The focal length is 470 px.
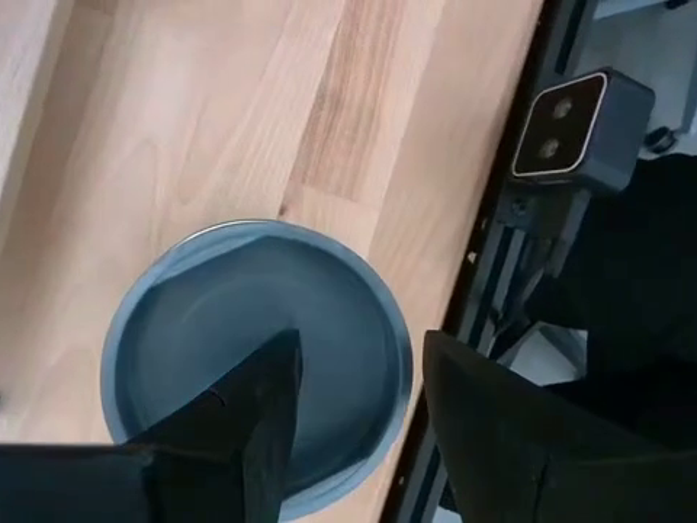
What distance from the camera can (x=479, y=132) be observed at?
0.241 meters

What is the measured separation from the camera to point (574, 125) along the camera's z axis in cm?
20.1

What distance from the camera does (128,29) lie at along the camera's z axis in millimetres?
194

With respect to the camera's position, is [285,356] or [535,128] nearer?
[285,356]

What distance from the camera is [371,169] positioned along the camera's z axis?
8.96 inches

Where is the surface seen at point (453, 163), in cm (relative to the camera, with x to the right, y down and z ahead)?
(5.2, -4.9, 23.9)

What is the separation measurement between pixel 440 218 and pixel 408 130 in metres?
0.046

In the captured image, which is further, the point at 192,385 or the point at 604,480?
the point at 192,385

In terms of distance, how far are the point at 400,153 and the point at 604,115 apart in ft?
0.281

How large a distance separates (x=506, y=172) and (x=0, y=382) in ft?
0.836

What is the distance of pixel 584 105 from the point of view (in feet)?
0.649

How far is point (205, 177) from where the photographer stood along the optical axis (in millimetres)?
208

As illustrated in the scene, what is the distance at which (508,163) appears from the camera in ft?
0.790

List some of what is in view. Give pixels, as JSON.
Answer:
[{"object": "can", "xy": [221, 323]}]

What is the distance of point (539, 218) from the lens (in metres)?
0.220

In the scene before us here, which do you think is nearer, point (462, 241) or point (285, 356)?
point (285, 356)

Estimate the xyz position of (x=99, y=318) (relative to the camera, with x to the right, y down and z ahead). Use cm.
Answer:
(-11.1, 2.6, 20.2)

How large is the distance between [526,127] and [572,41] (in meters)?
0.056
